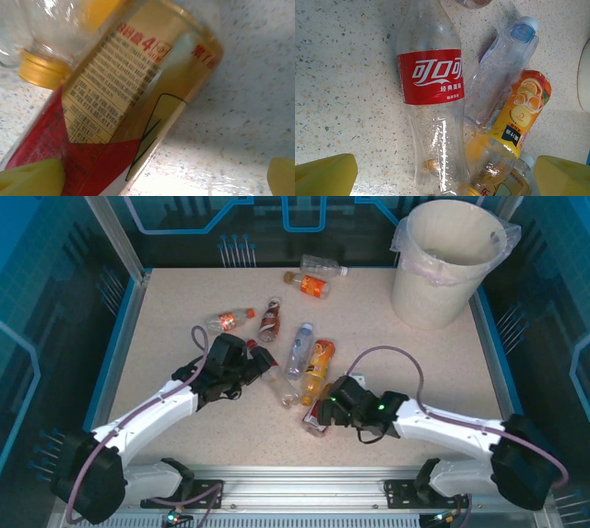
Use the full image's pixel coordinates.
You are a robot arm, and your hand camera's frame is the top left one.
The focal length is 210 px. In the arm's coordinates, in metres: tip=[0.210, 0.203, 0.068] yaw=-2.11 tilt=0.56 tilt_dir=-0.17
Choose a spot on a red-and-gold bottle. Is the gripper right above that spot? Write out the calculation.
Red-and-gold bottle: at (135, 96)
Going straight down, the gripper lands at: (182, 145)
Gap right in the image ≈ -0.011 m
Gap up in the image ≈ 0.033 m
Image right, in the arm's axes = (cos(yaw), sin(yaw)) = (cos(-2.11), sin(-2.11)) = (-0.513, -0.858)
Image up, in the arm's axes = (-sin(yaw), cos(yaw)) = (0.858, -0.513)
Move = gap right · image right + gap up · image up = -0.011 · (-0.513, -0.858) + 0.033 · (0.858, -0.513) = (0.034, -0.007) m
Target = tip + move = (0.210, 0.203) + (0.034, -0.007) = (0.244, 0.196) m
Length of the move = √(0.034² + (-0.007)²) = 0.035 m
Lined up (within 0.02 m)? 0.035 ≥ 0.02, so no
